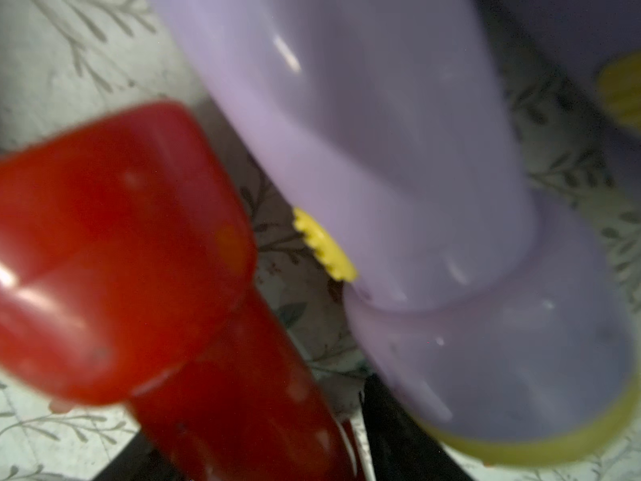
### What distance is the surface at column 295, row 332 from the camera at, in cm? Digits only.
8.9

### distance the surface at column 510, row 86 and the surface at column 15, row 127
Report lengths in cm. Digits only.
12.0

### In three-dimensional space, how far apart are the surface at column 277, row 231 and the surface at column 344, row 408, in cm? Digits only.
7.2

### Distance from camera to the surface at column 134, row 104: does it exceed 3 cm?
yep

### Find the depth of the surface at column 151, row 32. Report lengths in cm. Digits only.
5.4

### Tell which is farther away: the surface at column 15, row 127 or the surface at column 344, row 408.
surface at column 344, row 408

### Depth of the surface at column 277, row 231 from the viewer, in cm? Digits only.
7.5

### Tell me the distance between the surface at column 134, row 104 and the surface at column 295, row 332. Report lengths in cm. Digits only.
7.5

